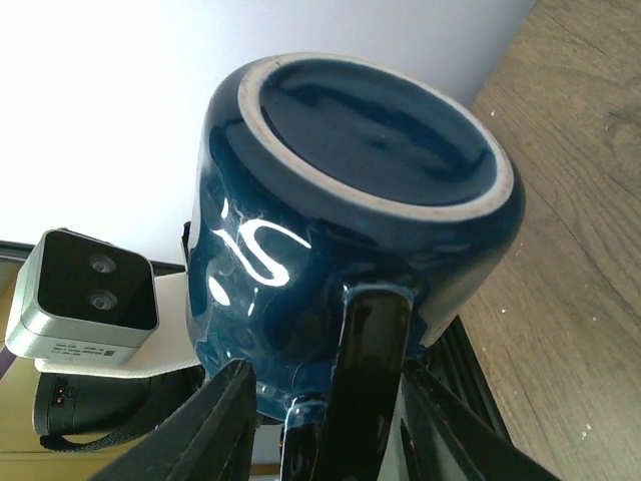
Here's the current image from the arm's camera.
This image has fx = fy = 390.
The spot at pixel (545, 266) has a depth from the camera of 15.9 in.
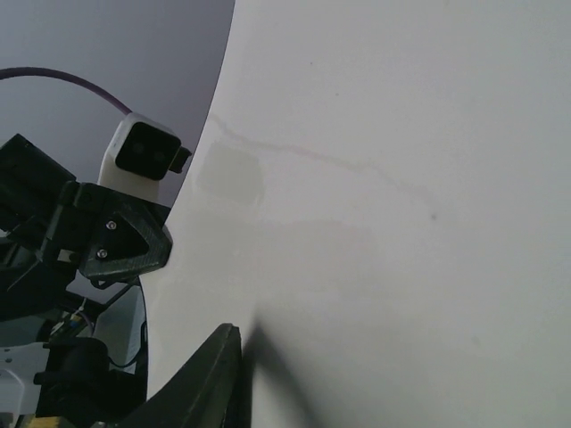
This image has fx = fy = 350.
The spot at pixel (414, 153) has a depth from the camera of 3.6 in.
